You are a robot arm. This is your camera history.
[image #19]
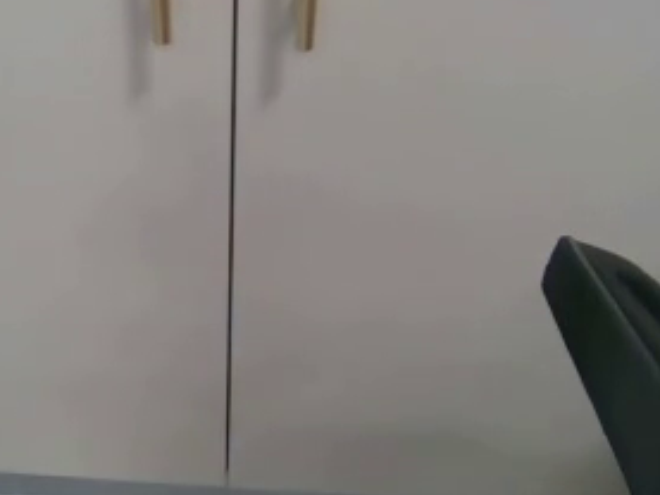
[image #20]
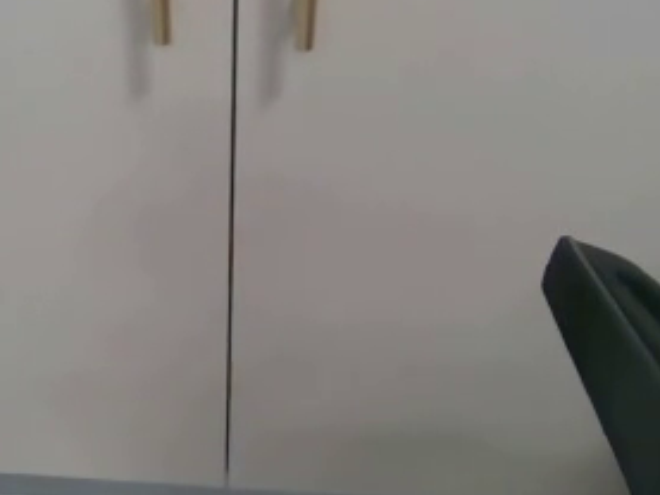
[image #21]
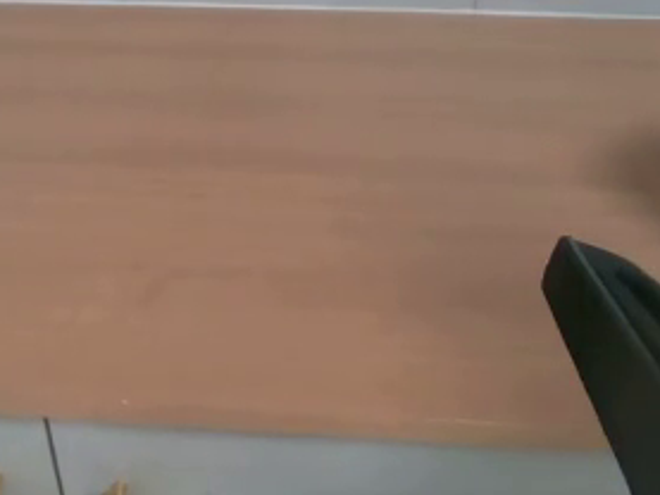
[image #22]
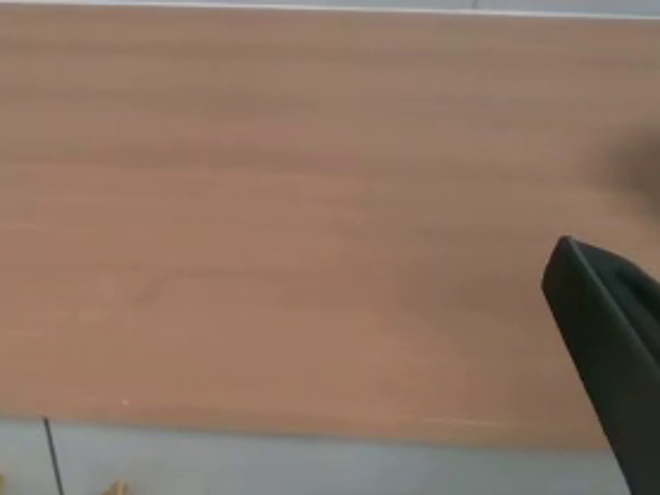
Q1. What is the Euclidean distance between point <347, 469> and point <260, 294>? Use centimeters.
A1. My estimate is 11.8 centimeters.

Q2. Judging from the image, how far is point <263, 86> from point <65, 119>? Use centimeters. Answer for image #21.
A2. That's roughly 18.4 centimeters.

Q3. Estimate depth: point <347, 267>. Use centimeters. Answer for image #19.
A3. The camera is 59.0 centimeters from point <347, 267>.

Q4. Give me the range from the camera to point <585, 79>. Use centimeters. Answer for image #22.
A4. 79.3 centimeters from the camera.

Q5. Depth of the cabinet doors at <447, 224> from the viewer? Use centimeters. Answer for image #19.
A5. I'd estimate 57.3 centimeters.

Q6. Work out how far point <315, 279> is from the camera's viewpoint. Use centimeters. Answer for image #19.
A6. Maybe 59.7 centimeters.

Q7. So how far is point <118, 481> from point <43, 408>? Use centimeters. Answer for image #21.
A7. The distance is about 8.1 centimeters.

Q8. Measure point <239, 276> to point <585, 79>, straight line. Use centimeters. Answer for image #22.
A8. That's roughly 45.7 centimeters.

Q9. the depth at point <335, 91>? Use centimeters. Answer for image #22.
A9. Point <335, 91> sits about 72.3 centimeters away.

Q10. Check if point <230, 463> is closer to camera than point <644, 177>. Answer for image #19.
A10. Nope

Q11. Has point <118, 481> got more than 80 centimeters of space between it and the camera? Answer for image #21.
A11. Nope

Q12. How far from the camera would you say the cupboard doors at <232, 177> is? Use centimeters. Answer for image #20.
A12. It's about 53.5 centimeters away.

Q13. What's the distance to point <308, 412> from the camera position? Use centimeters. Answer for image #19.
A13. Looks like 69.5 centimeters.

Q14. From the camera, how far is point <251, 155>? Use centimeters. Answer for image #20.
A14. 52.2 centimeters or so.

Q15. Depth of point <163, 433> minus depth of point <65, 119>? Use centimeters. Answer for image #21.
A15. Something like -22.9 centimeters.

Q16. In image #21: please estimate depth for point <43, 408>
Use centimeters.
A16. 39.0 centimeters or so.

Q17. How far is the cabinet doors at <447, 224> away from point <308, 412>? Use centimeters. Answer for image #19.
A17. My estimate is 22.8 centimeters.

